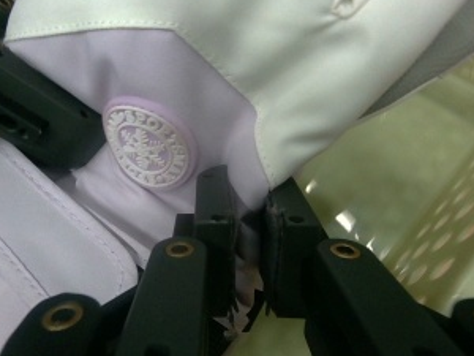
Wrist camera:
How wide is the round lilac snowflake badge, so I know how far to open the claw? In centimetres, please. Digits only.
2.7

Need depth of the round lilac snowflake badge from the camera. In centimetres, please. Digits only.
9.5

